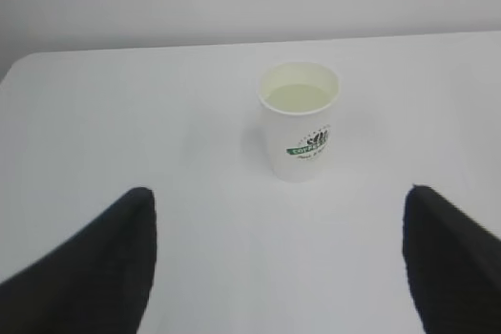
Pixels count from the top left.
is the paper cup thinner than 30mm across
Answer yes or no.
no
Can you tell how far the paper cup is from the camera?
494mm
How long is the paper cup, as best you can tell?
124mm
